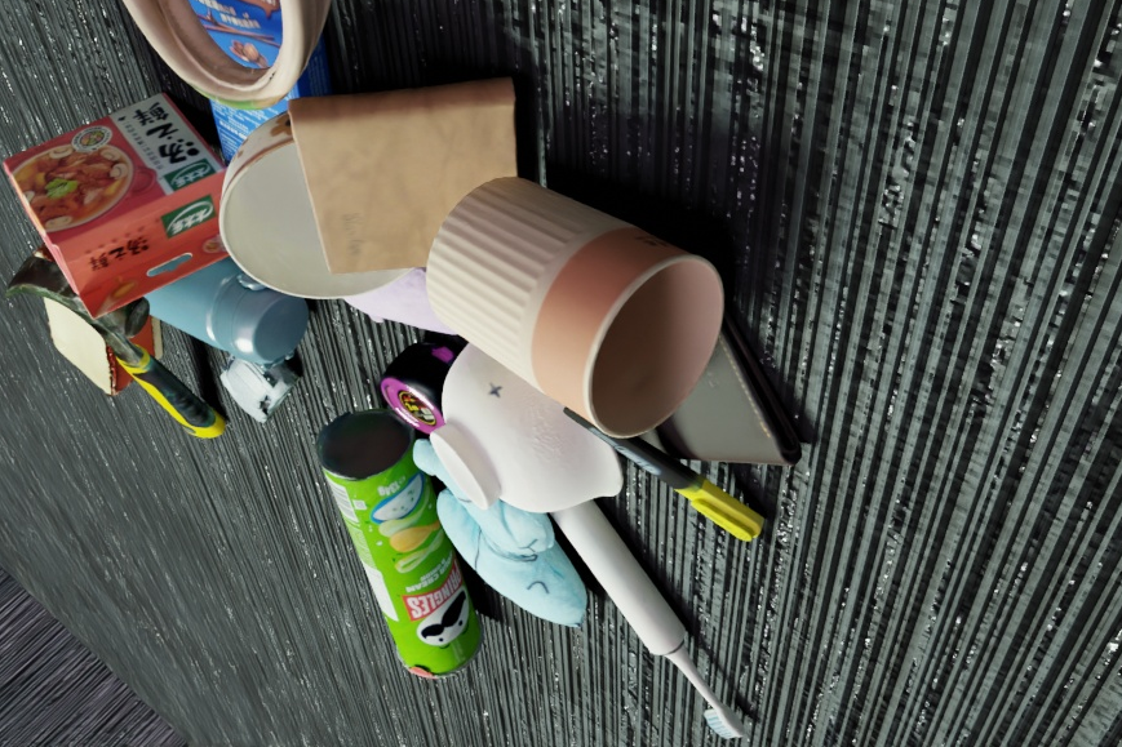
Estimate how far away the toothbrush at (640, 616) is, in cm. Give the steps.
Edge pixels: (571, 508), (740, 739)
Actual size parallel to the image plane ≈ 17.3 cm
Size in pixels = √((740 − 571)² + (739 − 508)²) = 286 px
Focal length ≈ 1180 px
Depth = focal length × actual size ÷ size in pixels = 1180 × 17.3 ÷ 286 = 71.4 cm
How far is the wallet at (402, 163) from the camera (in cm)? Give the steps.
Edge pixels: (300, 163), (517, 163)
Actual size parallel to the image plane ≈ 10.3 cm
Size in pixels = 517 − 300 = 217 px
Depth = focal length × actual size ÷ size in pixels = 1180 × 10.3 ÷ 217 = 56.0 cm
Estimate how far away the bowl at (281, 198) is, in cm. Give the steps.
Edge pixels: (257, 127), (375, 289)
Actual size parallel to the image plane ≈ 10.3 cm
Size in pixels = √((375 − 257)² + (289 − 127)²) = 200 px
Depth = focal length × actual size ÷ size in pixels = 1180 × 10.3 ÷ 200 = 60.8 cm
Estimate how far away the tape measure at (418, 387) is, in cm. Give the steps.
Edge pixels: (423, 341), (423, 434)
Actual size parallel to the image plane ≈ 5.7 cm
Size in pixels = 434 − 341 = 93 px
Depth = focal length × actual size ÷ size in pixels = 1180 × 5.7 ÷ 93 = 72.3 cm
